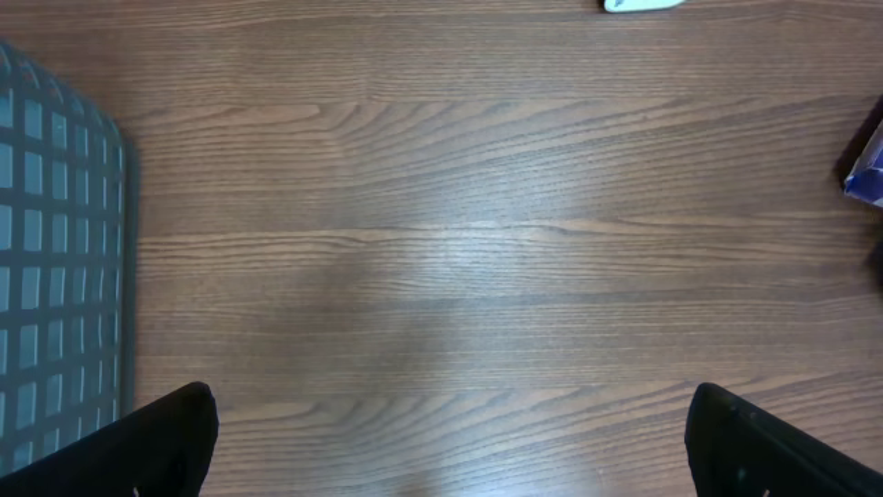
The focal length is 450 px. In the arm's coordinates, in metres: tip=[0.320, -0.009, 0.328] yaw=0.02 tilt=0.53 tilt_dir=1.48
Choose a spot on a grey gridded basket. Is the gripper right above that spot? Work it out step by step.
Grey gridded basket: at (69, 171)
Going straight down, the gripper lands at: (418, 309)
Error right in the picture: about -0.261 m
Error up in the picture: about 0.104 m
Picture right, in the arm's axes = (cos(yaw), sin(yaw)) = (cos(0.02), sin(0.02)) = (1.000, 0.020)
Picture up, in the arm's axes = (-sin(yaw), cos(yaw)) = (-0.020, 1.000)
Move = error right * picture right + error up * picture up = -0.261 * (1.000, 0.020) + 0.104 * (-0.020, 1.000) = (-0.263, 0.099) m
New position = tip + move = (0.320, -0.009) + (-0.263, 0.099) = (0.057, 0.090) m
Distance to move = sqrt((-0.263)^2 + 0.099^2) = 0.281 m
Lined up (within 0.02 m)? 0.281 >= 0.02, so no
